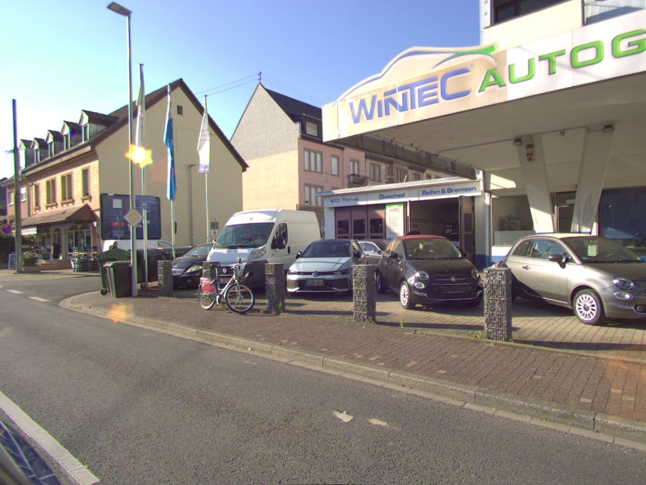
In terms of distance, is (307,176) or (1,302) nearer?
(1,302)

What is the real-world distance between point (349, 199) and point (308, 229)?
328 inches

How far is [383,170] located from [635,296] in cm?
4576

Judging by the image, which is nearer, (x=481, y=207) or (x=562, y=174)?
(x=562, y=174)

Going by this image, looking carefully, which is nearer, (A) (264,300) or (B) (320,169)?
(A) (264,300)

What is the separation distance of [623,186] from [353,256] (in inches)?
399

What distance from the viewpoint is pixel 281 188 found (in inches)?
1592

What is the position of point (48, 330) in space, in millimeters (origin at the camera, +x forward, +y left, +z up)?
(7809, 5215, -1626)

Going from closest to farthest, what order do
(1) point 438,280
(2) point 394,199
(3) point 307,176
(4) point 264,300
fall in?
(1) point 438,280
(4) point 264,300
(2) point 394,199
(3) point 307,176

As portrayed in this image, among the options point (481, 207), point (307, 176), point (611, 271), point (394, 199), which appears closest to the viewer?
point (611, 271)

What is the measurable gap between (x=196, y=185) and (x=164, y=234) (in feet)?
14.7

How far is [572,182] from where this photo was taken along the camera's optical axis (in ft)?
47.0

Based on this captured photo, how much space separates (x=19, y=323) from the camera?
29.0 feet

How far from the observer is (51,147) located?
31.6m

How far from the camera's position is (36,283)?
1967 cm

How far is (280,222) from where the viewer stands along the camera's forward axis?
1205cm

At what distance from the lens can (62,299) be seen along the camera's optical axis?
537 inches

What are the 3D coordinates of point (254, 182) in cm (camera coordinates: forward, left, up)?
(4314, 729, 622)

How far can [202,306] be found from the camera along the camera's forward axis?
9.41 m

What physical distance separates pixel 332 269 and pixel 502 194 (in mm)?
9866

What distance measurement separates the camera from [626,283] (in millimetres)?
6119

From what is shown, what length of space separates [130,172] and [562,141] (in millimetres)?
25038

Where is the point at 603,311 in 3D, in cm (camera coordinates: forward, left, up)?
(625, -444, -106)
